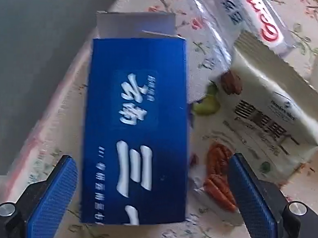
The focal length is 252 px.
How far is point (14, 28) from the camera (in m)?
0.15
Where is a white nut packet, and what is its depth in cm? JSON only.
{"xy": [275, 111], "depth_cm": 11.5}
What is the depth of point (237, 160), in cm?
10.0
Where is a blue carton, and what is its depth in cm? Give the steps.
Pixel: (137, 128)
Endpoints: (83, 117), (188, 120)
Span in the image = √((188 − 83)² + (120 − 117)²) = 105 px
Physical span ≈ 5.4 cm
Depth = focal length × physical span ÷ span in the image = 252 × 5.4 ÷ 105 = 13.0 cm
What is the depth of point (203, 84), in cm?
17.1
